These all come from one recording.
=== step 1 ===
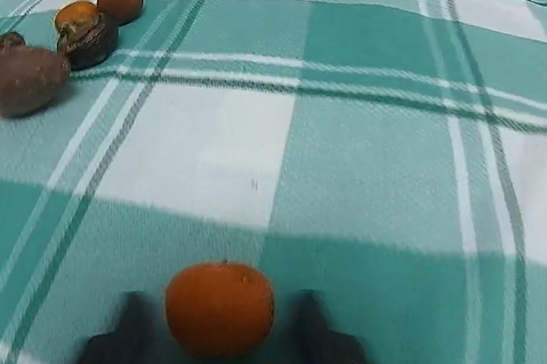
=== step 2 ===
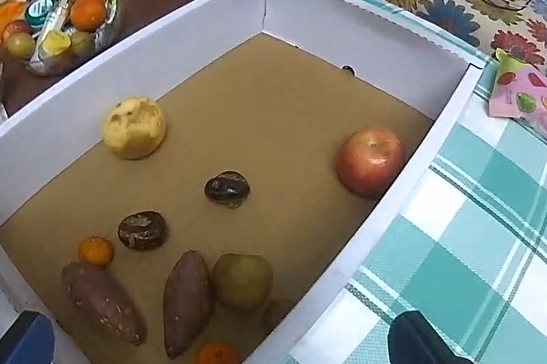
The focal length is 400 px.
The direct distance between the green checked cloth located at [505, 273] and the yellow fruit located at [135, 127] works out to forty centimetres.
